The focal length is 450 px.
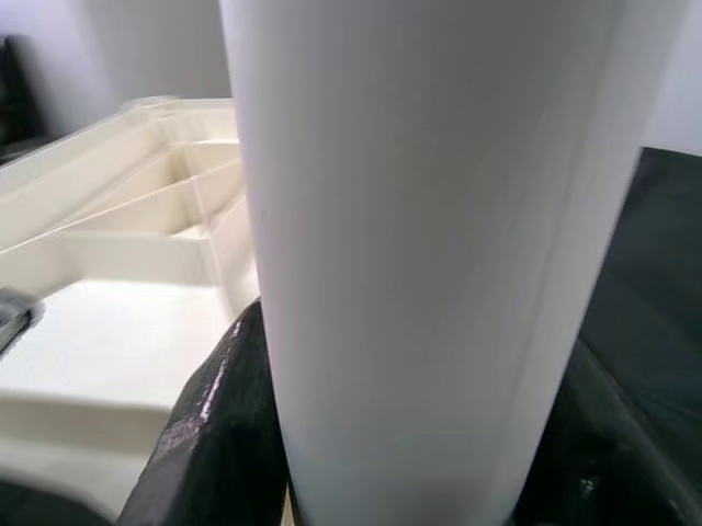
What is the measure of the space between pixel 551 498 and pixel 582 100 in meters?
0.05

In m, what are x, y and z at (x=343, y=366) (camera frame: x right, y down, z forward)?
(-0.001, 0.013, 0.052)

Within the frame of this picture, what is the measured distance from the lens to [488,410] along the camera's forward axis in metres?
0.05

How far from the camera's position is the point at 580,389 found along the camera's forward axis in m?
0.06

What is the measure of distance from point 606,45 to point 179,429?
63 mm

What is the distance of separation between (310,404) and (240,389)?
1.1 cm

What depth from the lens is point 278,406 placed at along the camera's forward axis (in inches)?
2.36

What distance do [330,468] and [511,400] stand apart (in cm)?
2.5

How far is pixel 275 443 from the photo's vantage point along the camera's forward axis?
6.1 centimetres

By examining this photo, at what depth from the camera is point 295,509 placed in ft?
0.22

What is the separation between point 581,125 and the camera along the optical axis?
4.3 centimetres

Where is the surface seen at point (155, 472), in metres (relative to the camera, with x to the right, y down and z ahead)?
(-0.024, 0.026, 0.054)

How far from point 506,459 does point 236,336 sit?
0.04m

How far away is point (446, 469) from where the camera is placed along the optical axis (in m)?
0.06

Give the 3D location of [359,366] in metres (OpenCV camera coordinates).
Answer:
(0.001, 0.012, 0.051)

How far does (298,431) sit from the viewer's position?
5.7cm

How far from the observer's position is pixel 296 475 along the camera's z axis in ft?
0.20
